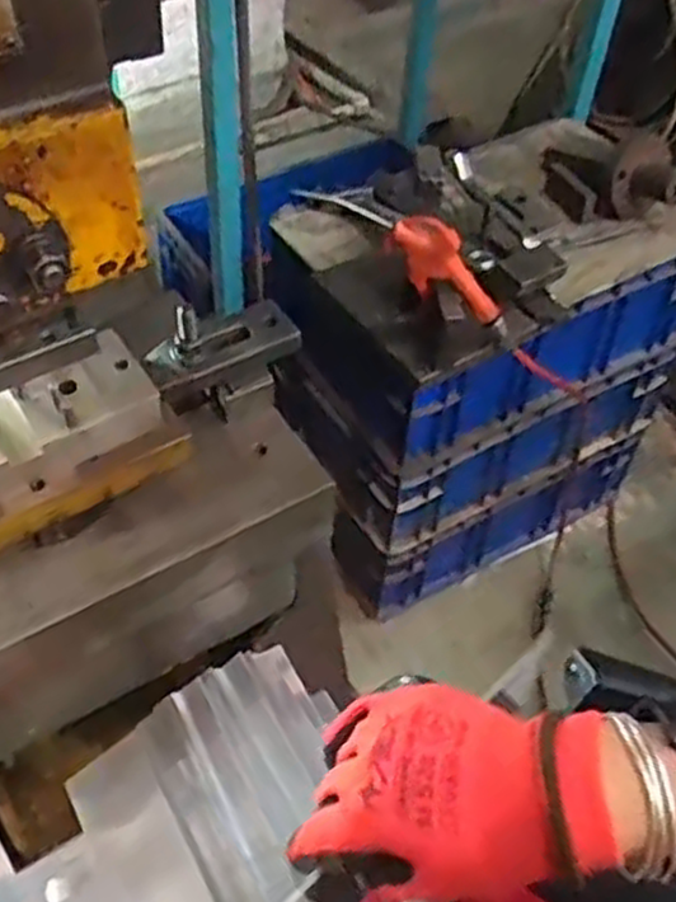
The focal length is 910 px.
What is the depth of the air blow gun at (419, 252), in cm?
87.7
